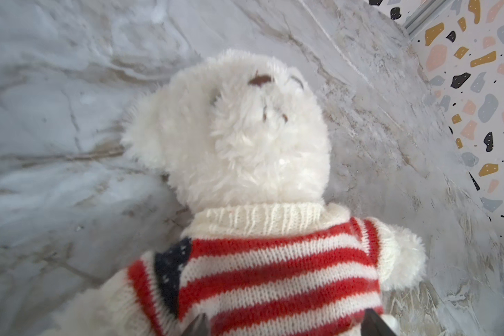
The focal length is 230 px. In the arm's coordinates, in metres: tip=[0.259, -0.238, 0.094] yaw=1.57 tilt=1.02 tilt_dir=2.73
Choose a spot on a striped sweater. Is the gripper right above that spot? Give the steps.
Striped sweater: pixel (279, 272)
Spot straight below the gripper: (266, 327)
Offset right in the image ~ 0.005 m
Offset up in the image ~ 0.022 m
Image right, in the arm's axes = (cos(yaw), sin(yaw)) = (cos(1.57), sin(1.57)) = (0.001, 1.000)
Image up, in the arm's axes = (-sin(yaw), cos(yaw)) = (-1.000, 0.001)
Move = offset right * image right + offset up * image up = 0.005 * (0.001, 1.000) + 0.022 * (-1.000, 0.001) = (-0.022, 0.005) m
New position = tip + move = (0.259, -0.238) + (-0.022, 0.005) = (0.237, -0.233) m
Distance to move = sqrt((-0.022)**2 + 0.005**2) = 0.023 m
Lined up (within 0.02 m)? 0.023 >= 0.02, so no
